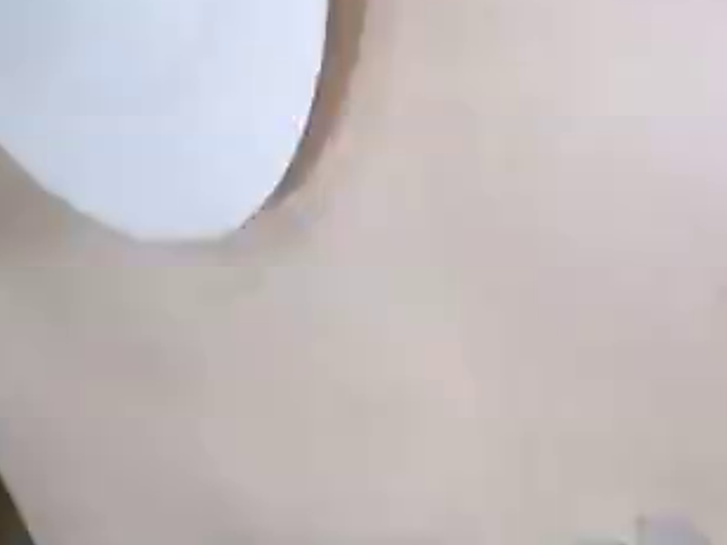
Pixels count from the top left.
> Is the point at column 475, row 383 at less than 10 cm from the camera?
nope
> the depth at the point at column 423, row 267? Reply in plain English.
16.0 cm.
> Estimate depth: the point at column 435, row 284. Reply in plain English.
Depth: 16.0 cm.
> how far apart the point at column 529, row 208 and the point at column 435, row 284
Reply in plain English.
My estimate is 2.9 cm.
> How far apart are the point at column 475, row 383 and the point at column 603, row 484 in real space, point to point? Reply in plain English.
Straight line: 3.1 cm.
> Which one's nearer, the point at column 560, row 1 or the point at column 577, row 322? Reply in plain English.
The point at column 560, row 1 sits closer.
